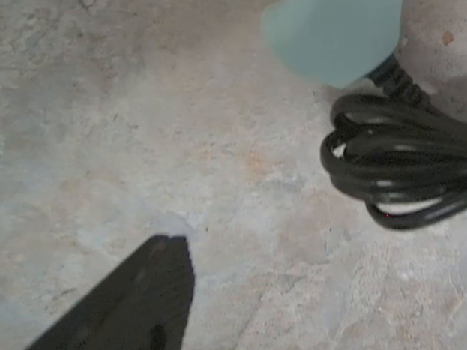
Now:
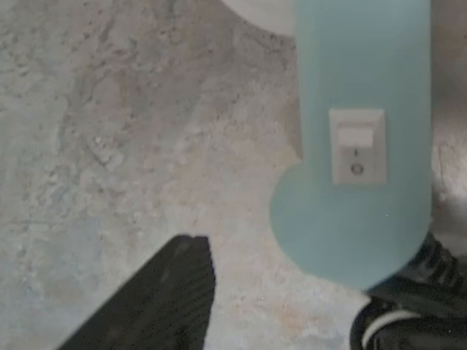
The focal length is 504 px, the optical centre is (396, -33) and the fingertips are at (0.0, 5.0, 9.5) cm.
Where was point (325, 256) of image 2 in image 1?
[310, 56]
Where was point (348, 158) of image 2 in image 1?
out of view
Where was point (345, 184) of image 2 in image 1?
out of view
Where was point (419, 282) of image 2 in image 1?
[384, 97]
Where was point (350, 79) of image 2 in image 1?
out of view
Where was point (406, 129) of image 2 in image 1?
out of view
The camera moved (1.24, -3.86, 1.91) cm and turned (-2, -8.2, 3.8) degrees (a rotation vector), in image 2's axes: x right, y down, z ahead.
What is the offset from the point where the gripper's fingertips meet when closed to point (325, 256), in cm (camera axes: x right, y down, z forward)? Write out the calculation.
Match in image 1: (310, 56)
Lens distortion: small
Without the rotation = (310, 56) rotated by (2, 8.2, -3.8) degrees = (389, 40)
Shift in y = 40 − 256 = -216 px
Pixels from centre = 40 − (-33) = 73 px
Depth = (focal length × move down − pixels from centre × move ahead) / shift = (504 × (-3.86) − 73 × 1.91) / (-216) = (-1945.44 − 139.43) / (-216) = -2084.87 / (-216) = 9.7 cm
Right of the camera ≈ -1.3 cm
Down from the camera ≈ 5.2 cm
Offset = (right, down, depth) − fingertips = (-1.3, 5.2, 9.7) − (0.0, 5.0, 9.5) = (-1.3, 0.2, 0.2) cm
Between the fingers? yes
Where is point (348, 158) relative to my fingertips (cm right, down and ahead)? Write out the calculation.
Match in image 1: out of view, so can't triangulate
Depth by eye ≈ 9.6 cm
Right of the camera ≈ -0.9 cm
Down from the camera ≈ 3.4 cm
Offset = (right, down, depth) − fingertips = (-0.9, 3.4, 9.6) − (0.0, 5.0, 9.5) = (-0.9, -1.6, 0.1) cm
Between the fingers? maybe
